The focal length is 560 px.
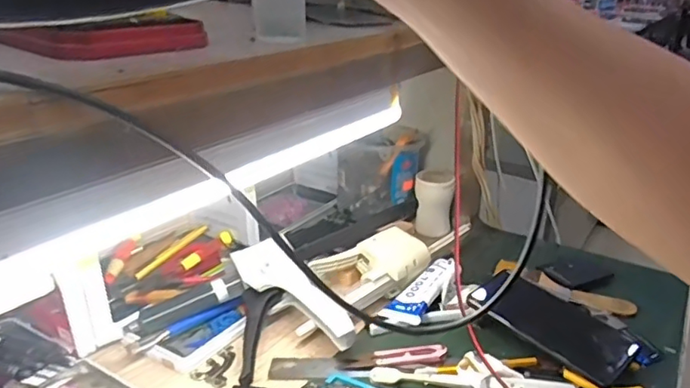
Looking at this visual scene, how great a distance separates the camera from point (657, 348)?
1.739ft

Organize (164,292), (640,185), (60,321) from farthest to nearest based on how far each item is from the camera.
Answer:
(164,292)
(60,321)
(640,185)

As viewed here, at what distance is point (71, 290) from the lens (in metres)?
0.537

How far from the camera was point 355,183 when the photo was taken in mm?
758

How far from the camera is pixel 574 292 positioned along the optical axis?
61.2cm

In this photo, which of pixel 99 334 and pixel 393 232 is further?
pixel 393 232

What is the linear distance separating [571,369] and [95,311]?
44.5 centimetres

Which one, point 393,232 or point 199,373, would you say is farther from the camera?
point 393,232

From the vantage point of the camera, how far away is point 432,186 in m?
0.735

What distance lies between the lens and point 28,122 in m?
0.265

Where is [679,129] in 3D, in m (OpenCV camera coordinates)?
(0.146, -0.028, 0.224)

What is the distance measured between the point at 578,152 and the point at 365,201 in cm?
52.1

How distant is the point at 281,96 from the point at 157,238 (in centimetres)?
36.1

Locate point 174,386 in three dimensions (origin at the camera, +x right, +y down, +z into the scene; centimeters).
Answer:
(-14.5, 16.9, 51.6)

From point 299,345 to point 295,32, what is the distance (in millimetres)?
306

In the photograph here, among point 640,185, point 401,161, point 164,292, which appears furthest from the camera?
point 401,161

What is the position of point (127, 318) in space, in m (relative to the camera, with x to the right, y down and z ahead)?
(-0.205, 0.121, 0.581)

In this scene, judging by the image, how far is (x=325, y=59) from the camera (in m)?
0.420

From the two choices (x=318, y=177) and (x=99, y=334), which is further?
(x=318, y=177)

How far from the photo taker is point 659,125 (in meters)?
0.228

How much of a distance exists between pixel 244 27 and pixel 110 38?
97 millimetres

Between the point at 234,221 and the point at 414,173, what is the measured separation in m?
0.239

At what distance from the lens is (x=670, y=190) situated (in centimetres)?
22.7
